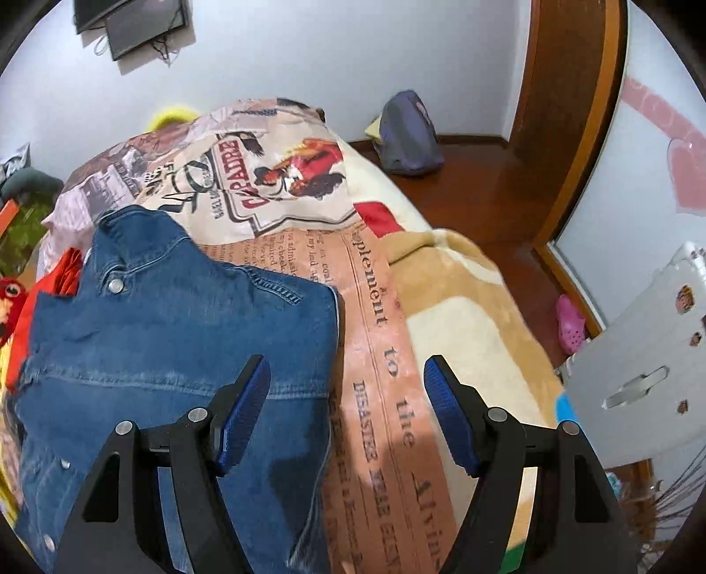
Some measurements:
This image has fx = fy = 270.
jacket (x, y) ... <167, 345>
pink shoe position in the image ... <570, 329>
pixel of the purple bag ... <407, 134>
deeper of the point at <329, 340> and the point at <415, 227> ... point at <415, 227>
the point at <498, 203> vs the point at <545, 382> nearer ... point at <545, 382>
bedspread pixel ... <388, 353>
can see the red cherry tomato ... No
